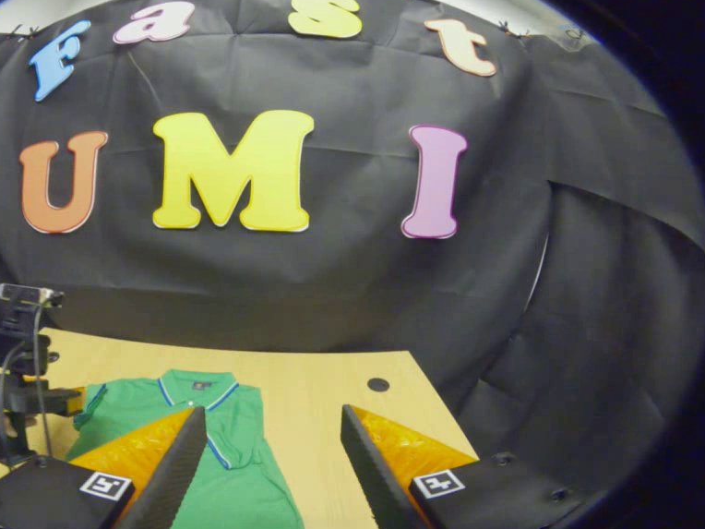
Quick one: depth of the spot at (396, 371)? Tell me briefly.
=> From where the picture was taken, the spot at (396, 371) is about 28.8 inches away.
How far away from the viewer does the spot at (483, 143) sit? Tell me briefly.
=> The spot at (483, 143) has a depth from the camera of 27.6 inches.
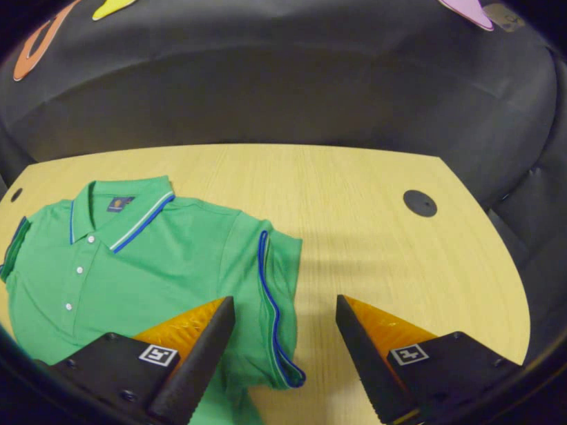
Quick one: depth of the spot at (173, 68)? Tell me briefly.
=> From where the picture was taken, the spot at (173, 68) is about 9.0 inches away.
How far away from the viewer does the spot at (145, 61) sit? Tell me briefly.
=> The spot at (145, 61) has a depth from the camera of 8.1 inches.
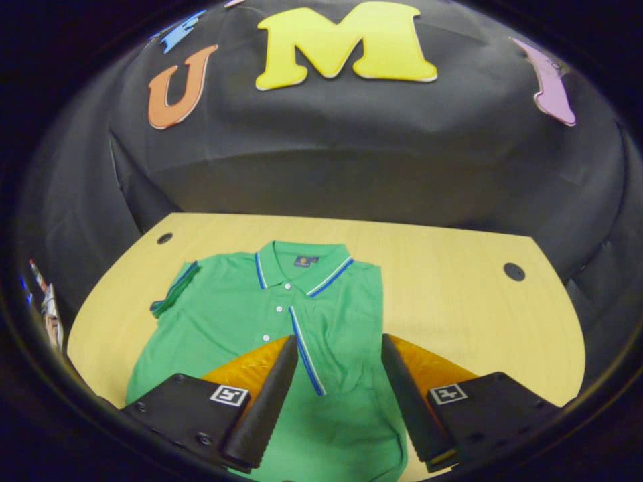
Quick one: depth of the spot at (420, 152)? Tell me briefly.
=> From where the picture was taken, the spot at (420, 152) is about 13.6 inches away.
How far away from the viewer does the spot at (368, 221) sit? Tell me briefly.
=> The spot at (368, 221) has a depth from the camera of 19.4 inches.
